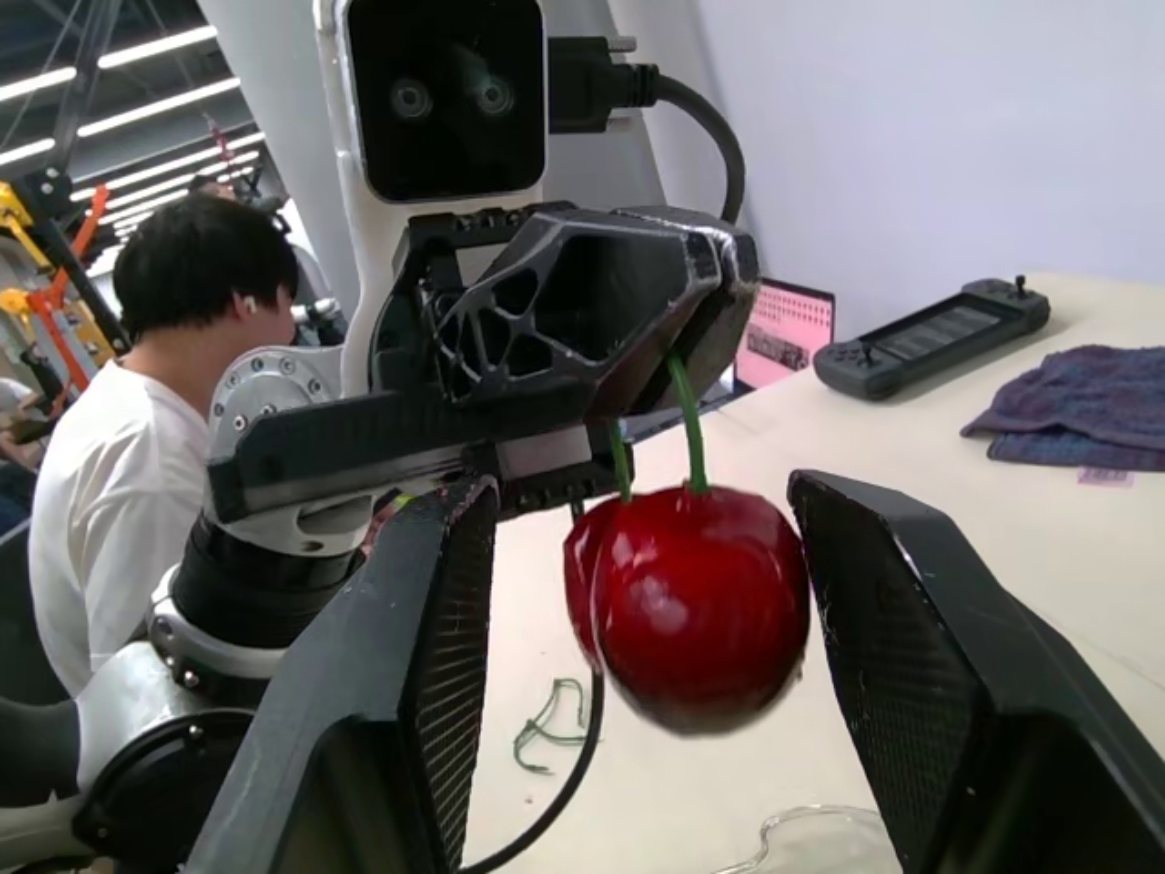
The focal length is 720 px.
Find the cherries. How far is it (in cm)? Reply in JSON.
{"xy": [692, 603], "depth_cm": 8.1}
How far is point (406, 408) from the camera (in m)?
0.130
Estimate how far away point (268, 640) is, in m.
0.252
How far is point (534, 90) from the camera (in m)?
0.152
